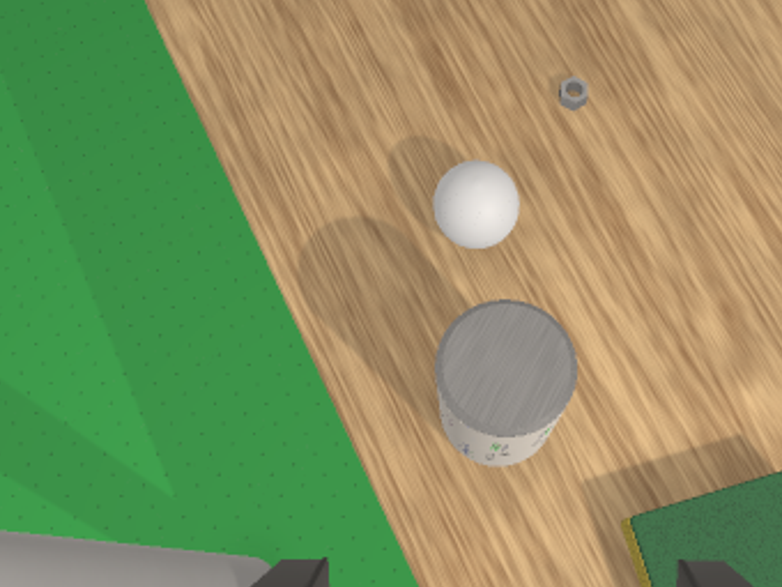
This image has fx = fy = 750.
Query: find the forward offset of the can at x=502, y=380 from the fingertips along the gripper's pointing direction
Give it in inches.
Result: Close to 9.5 inches.
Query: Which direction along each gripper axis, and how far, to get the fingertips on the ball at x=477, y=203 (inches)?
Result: Go 0.6 inches to the left, 3.1 inches up and 13.7 inches forward.
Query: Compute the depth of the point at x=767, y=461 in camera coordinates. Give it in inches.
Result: Roughly 19.2 inches from the viewpoint.
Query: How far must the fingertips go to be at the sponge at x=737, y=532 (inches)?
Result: 13.3 inches.
